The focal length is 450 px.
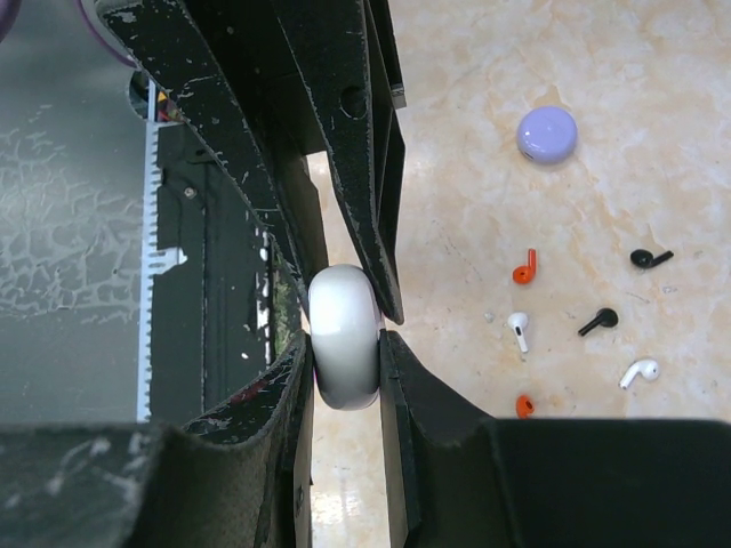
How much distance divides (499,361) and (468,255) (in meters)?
0.094

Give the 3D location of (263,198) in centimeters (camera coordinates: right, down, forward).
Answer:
(-3.2, -2.5, 14.2)

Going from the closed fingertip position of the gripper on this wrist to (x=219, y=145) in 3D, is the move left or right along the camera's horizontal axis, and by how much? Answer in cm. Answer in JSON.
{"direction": "left", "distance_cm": 4.0}

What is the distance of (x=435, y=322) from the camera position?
1.266ft

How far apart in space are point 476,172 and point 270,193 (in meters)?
0.301

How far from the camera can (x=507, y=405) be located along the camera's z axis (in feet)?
1.196

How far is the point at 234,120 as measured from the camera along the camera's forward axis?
0.127 metres

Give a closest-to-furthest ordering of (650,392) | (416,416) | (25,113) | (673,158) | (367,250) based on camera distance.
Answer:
(416,416) < (367,250) < (650,392) < (673,158) < (25,113)

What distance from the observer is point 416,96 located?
0.426 meters

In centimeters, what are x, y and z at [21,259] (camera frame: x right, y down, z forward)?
(-35.2, -1.8, 45.3)

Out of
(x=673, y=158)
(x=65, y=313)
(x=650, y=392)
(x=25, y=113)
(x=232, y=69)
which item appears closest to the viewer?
(x=232, y=69)

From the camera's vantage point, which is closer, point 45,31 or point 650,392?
point 650,392

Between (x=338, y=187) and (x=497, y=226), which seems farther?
(x=497, y=226)

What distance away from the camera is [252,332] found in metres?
0.408

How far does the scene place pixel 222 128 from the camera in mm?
129

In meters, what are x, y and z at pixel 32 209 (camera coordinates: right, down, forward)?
(-0.348, -0.071, 0.462)

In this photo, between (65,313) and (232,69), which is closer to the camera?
(232,69)

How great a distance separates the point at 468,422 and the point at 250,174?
100 millimetres

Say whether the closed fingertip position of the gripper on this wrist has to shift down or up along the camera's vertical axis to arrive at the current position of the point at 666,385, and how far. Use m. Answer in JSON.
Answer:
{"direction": "down", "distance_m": 0.065}

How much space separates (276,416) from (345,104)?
88mm

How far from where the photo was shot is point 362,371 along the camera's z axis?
0.137 m

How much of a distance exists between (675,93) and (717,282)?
17.0cm

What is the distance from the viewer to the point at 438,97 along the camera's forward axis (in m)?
0.423

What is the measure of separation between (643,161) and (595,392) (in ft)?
0.663

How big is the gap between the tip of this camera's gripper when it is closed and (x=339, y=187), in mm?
49

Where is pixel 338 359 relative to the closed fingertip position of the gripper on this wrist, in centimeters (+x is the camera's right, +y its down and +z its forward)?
(-0.4, 0.5, -1.3)

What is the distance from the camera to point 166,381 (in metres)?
0.408
